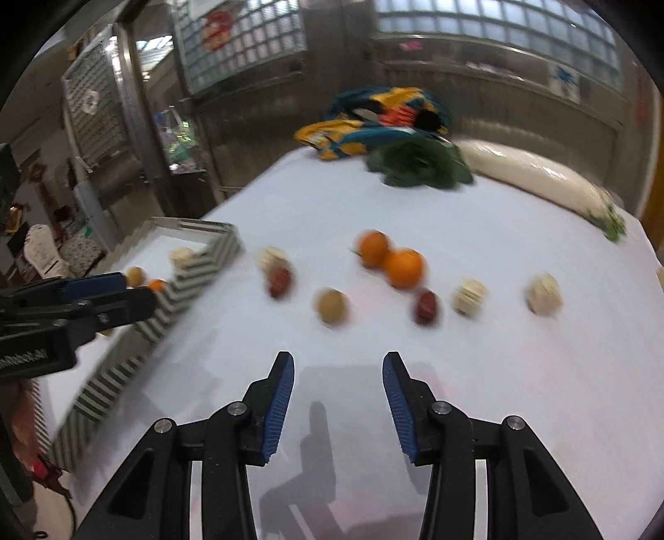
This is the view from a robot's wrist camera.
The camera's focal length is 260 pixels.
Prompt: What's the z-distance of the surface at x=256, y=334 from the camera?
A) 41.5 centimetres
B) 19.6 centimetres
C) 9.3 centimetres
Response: B

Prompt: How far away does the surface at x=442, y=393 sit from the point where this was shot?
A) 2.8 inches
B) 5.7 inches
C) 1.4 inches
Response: B

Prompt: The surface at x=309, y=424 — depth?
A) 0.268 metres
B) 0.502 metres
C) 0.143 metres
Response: C

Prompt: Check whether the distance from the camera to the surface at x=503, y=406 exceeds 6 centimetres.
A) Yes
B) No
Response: A

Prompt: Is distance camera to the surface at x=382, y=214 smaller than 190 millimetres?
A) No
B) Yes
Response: A

